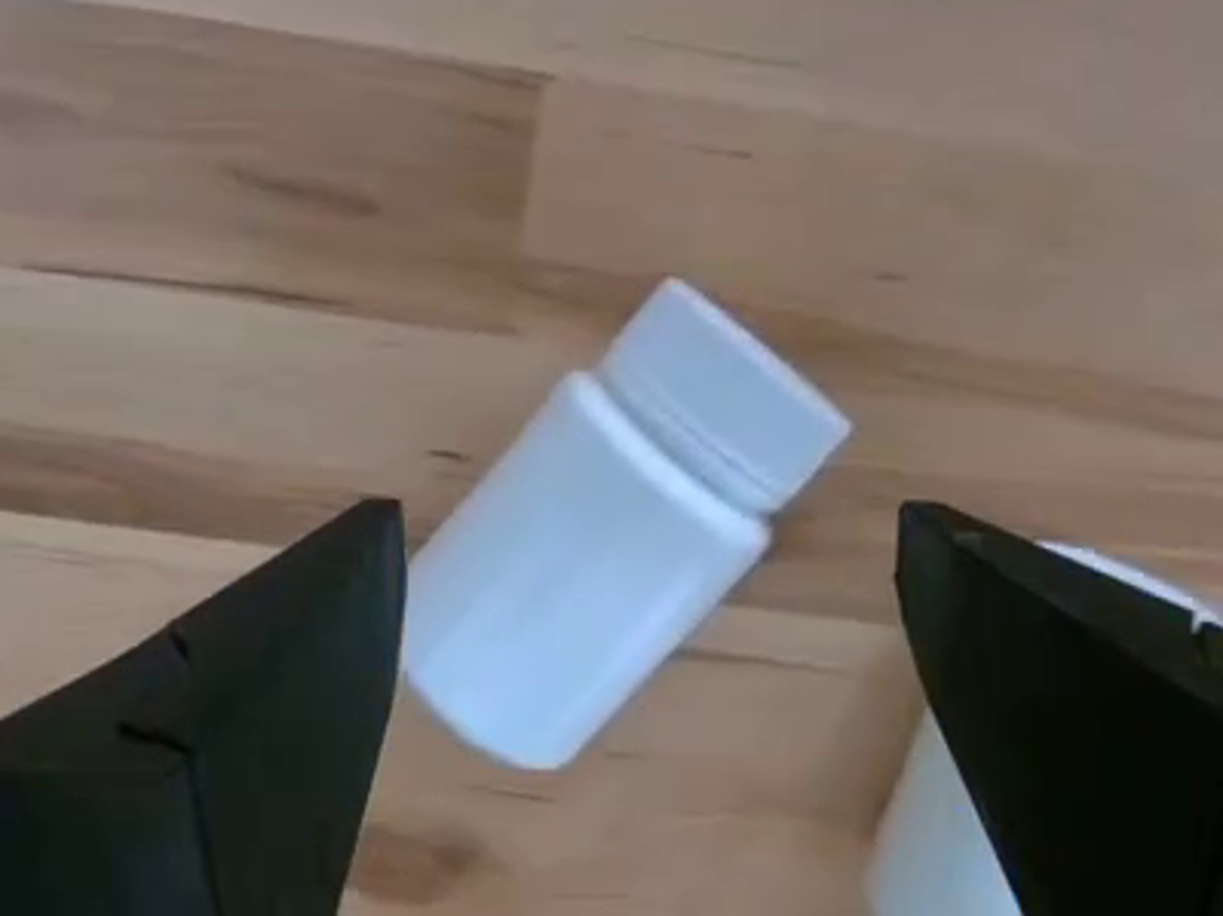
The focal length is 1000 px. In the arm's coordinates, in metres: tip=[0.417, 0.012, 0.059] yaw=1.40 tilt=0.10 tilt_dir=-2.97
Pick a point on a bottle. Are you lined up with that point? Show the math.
Bottle: at (605, 534)
Going straight down, the gripper lands at: (656, 434)
Gap right in the picture ≈ -0.008 m
Gap up in the picture ≈ -0.015 m
Picture right, in the arm's axes = (cos(yaw), sin(yaw)) = (cos(1.40), sin(1.40)) = (0.170, 0.985)
Picture up, in the arm's axes = (-sin(yaw), cos(yaw)) = (-0.985, 0.170)
Move = gap right × picture right + gap up × picture up = -0.008 × (0.170, 0.985) + (-0.015) × (-0.985, 0.170) = (0.013, -0.010) m
Goal = tip + move = (0.417, 0.012) + (0.013, -0.010) = (0.430, 0.002) m
Distance to move = √(0.013² + (-0.010)²) = 0.016 m
Lined up (within 0.02 m)? 0.016 < 0.02, so yes
